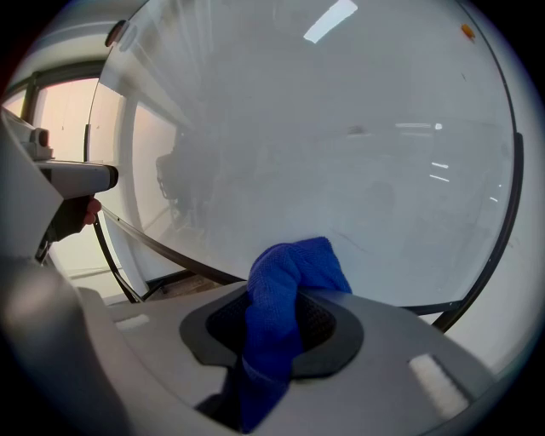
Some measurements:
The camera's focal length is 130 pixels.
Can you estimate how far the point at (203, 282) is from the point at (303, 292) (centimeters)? 124.0 cm
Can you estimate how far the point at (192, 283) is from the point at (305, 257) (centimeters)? 125.8 cm
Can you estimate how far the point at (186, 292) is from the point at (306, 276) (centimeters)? 122.7 cm
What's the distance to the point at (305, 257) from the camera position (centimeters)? 9.0 cm
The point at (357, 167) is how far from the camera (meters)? 0.077 m
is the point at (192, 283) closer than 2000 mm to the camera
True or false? True
